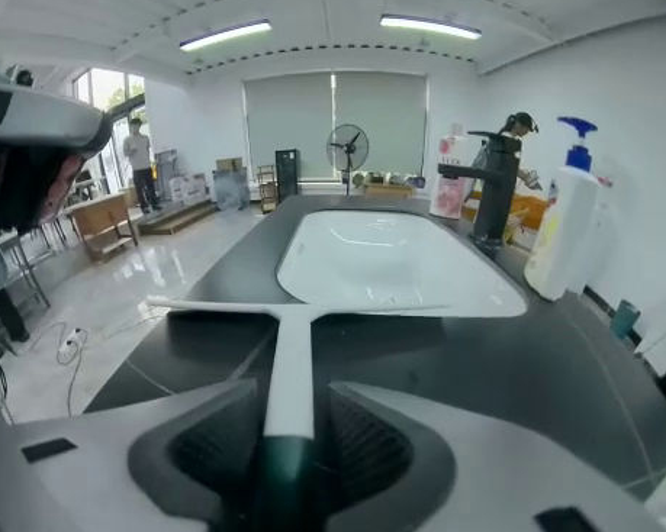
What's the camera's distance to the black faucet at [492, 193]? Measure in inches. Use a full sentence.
From the viewpoint of this photo, the black faucet at [492, 193] is 12.8 in away.
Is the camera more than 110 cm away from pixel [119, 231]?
Yep
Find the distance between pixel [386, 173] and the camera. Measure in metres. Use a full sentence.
Looking through the camera, pixel [386, 173] is about 3.997 m away.
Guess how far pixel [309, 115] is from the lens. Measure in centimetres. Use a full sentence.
The camera is separated from pixel [309, 115] by 356.0 cm.
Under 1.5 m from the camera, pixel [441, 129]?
Nope
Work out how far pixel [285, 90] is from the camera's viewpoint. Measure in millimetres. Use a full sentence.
From where the picture was taken, pixel [285, 90] is about 3348 mm away.
